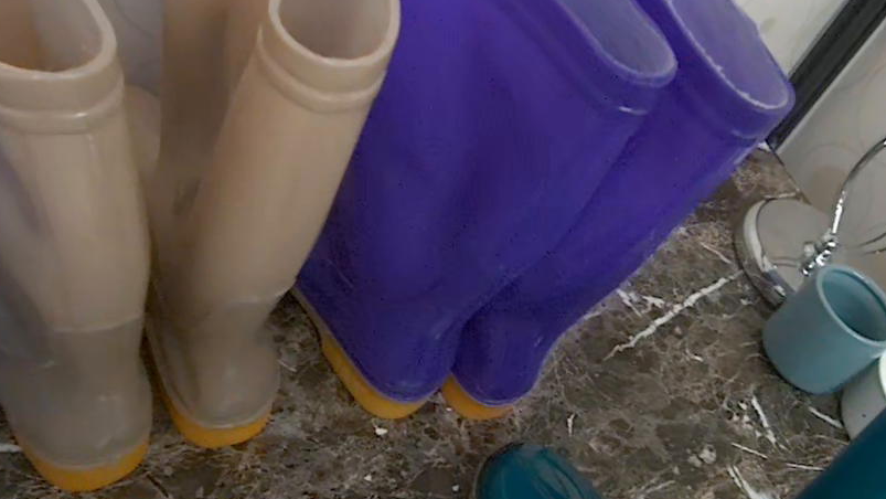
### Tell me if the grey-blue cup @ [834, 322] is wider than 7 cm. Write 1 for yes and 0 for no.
1

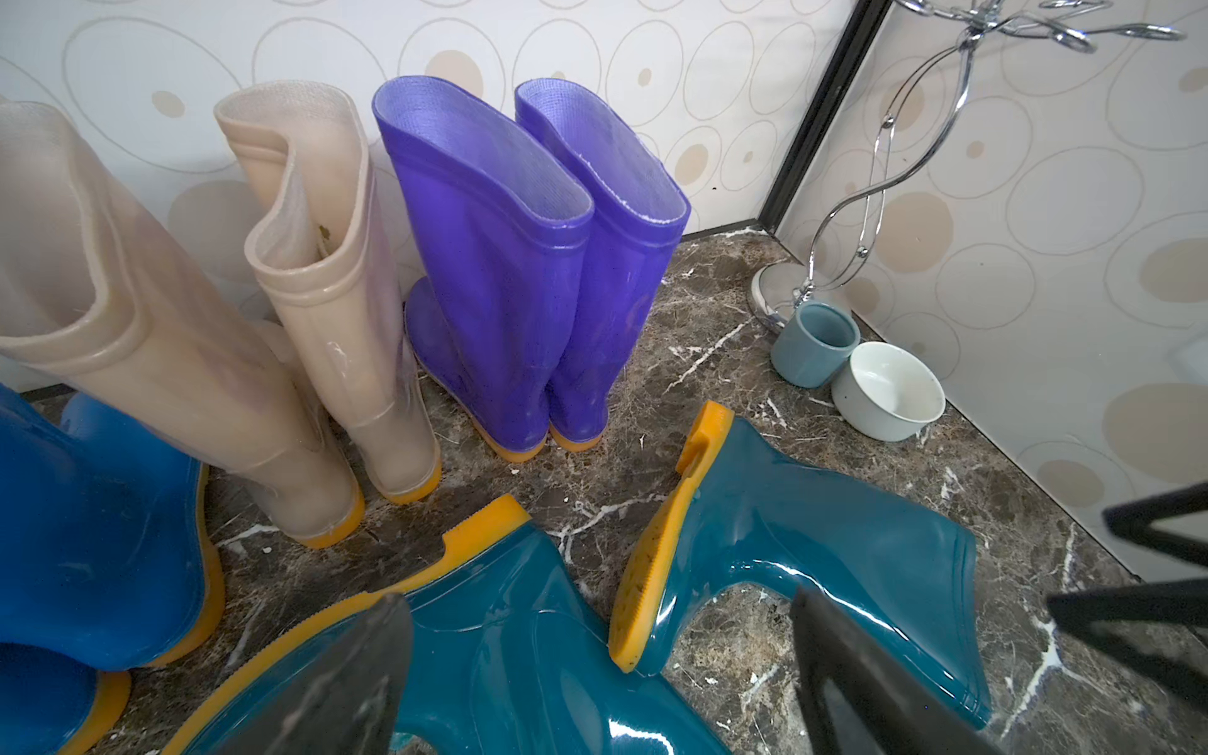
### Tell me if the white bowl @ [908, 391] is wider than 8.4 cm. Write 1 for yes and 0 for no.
1

